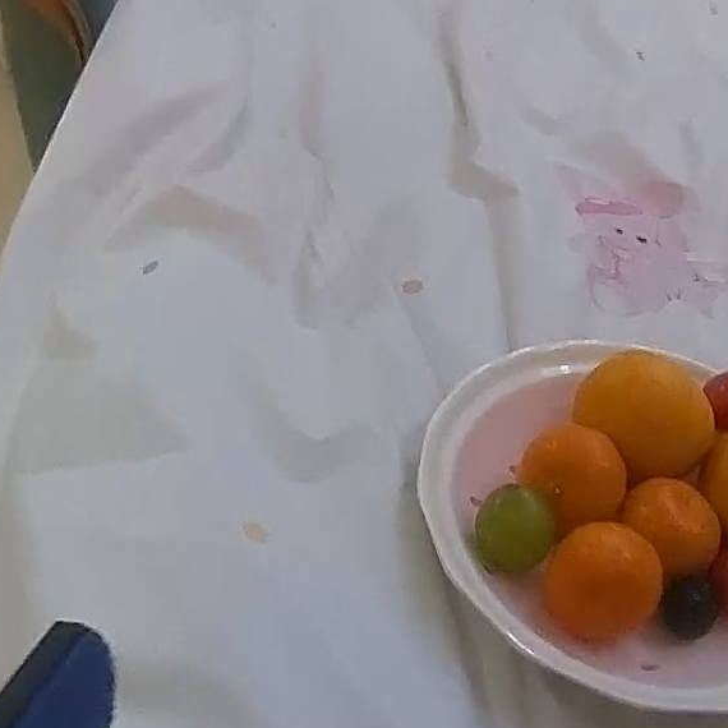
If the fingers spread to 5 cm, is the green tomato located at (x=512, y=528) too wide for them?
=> No.
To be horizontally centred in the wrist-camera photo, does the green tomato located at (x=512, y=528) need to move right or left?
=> left
